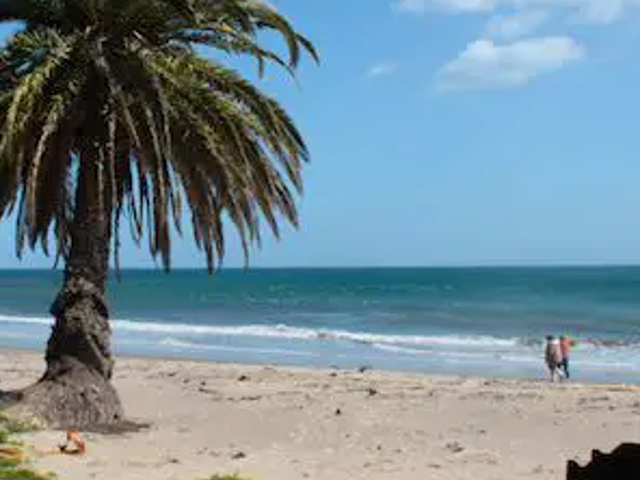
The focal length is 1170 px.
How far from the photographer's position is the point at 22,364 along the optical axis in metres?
29.3

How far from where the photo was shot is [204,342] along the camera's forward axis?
4455 centimetres

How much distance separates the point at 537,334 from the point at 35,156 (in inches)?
1588

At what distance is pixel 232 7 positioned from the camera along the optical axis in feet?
54.5

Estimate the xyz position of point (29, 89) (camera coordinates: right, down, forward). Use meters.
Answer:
(-3.83, -1.98, 15.13)

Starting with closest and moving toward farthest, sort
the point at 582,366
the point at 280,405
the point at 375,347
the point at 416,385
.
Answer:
the point at 280,405
the point at 416,385
the point at 582,366
the point at 375,347

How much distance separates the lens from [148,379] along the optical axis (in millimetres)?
25298

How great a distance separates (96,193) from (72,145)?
76 centimetres

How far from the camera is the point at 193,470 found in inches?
540

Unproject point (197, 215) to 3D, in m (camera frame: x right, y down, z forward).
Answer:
(-1.80, -0.37, 17.05)

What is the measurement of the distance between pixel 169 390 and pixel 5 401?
20.4ft

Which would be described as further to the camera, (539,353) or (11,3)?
(539,353)

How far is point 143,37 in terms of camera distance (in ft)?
54.6

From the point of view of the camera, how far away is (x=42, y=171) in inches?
644

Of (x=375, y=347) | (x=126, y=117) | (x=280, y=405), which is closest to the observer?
(x=126, y=117)

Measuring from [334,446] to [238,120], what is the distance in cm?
472

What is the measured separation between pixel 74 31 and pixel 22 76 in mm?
1021

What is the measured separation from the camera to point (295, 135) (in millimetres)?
17111

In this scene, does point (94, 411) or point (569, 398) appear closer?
point (94, 411)

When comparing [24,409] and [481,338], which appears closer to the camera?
[24,409]

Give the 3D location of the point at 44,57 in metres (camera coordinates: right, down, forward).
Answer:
(-3.84, -2.55, 16.01)

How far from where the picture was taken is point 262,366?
32.4 meters

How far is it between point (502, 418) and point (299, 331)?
1272 inches
